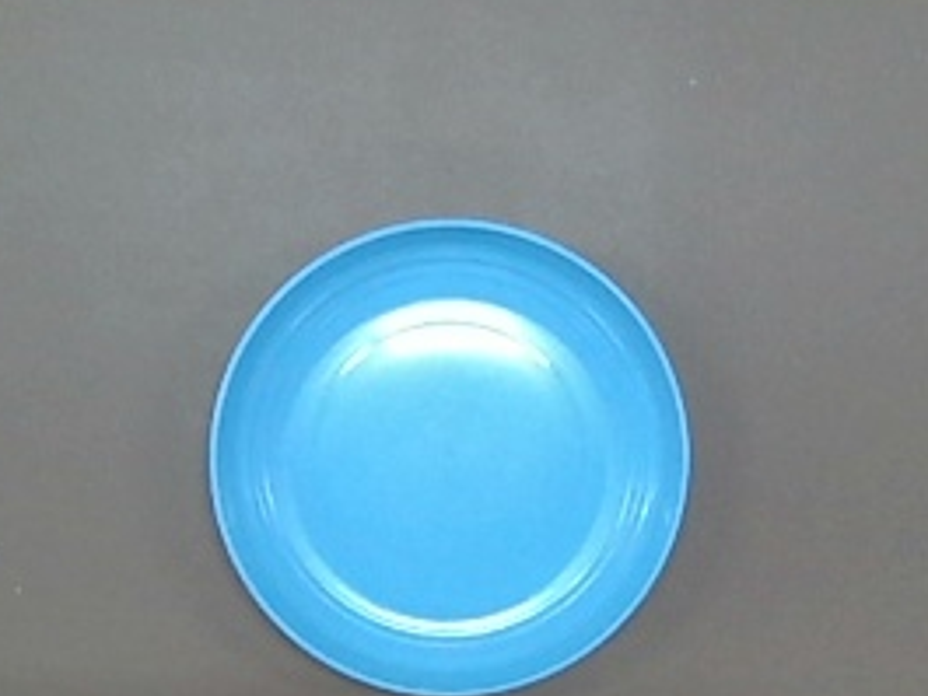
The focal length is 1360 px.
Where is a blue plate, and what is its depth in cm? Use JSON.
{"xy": [446, 431], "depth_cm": 57.6}
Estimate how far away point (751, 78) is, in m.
0.578
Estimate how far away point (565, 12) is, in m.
0.571
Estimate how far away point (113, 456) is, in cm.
57.6
